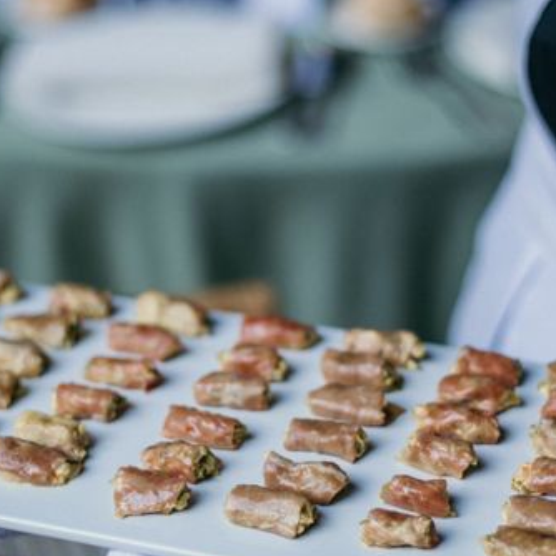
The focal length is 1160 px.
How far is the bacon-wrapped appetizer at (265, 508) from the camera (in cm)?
80.1
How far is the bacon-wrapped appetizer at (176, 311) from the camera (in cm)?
102.6
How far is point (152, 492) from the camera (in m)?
0.818
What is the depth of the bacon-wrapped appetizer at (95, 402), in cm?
92.9
